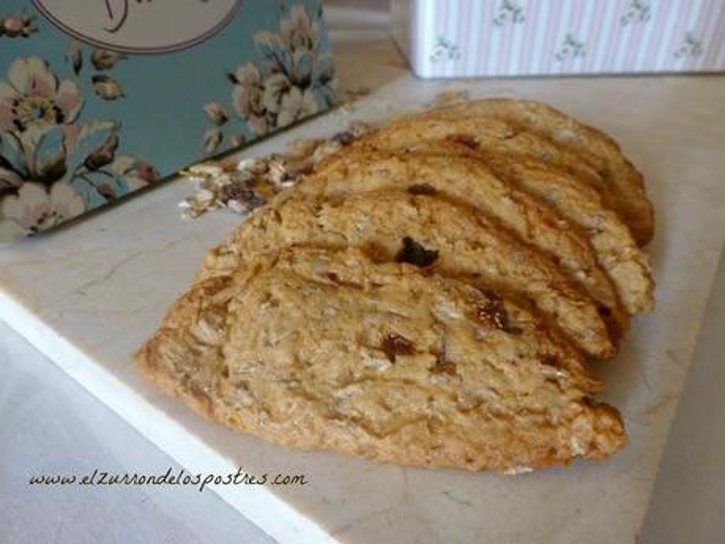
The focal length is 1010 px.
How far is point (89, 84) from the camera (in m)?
0.27
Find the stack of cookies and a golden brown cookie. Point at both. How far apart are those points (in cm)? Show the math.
Stack of cookies: at (426, 298), depth: about 20.6 cm
Golden brown cookie: at (382, 366), depth: about 20.2 cm
Difference in the image plane: about 1.6 cm
Depth difference = 20.6 - 20.2 = 0.4 cm
Distance = sqrt(difference in the image plane^2 + depth difference^2) = sqrt(1.6^2 + 0.4^2) = 1.6 cm
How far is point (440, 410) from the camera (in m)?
0.20
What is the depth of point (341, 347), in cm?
20.4
